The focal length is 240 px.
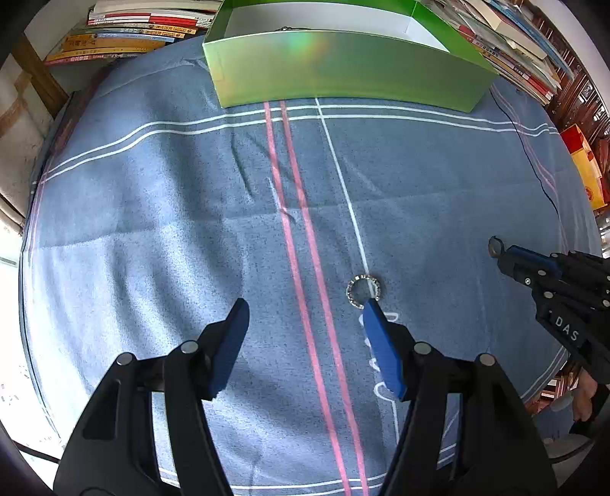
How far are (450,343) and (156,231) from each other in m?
0.231

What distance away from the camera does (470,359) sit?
0.133m

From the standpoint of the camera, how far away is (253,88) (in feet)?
0.534

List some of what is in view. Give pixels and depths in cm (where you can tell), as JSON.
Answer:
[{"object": "beaded silver ring", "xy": [363, 292]}, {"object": "open green box", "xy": [343, 64], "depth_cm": 14.7}]

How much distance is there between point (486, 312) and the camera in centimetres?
14.3

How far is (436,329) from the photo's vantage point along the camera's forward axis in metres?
0.140

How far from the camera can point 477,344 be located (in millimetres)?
136

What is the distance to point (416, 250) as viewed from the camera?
0.504ft

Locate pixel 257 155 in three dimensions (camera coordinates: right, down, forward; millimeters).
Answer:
(-36, -66, 167)

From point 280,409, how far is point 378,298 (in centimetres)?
9.8

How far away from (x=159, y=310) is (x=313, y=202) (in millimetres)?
131

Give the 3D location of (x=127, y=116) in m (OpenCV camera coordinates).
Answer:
(-0.197, -0.140, 0.175)

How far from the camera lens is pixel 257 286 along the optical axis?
143mm

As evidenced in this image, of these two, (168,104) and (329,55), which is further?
(168,104)

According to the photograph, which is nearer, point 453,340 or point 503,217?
point 453,340

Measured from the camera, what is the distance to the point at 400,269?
0.491 ft

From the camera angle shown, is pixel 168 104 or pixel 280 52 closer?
pixel 280 52

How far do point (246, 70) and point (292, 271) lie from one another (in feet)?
0.511
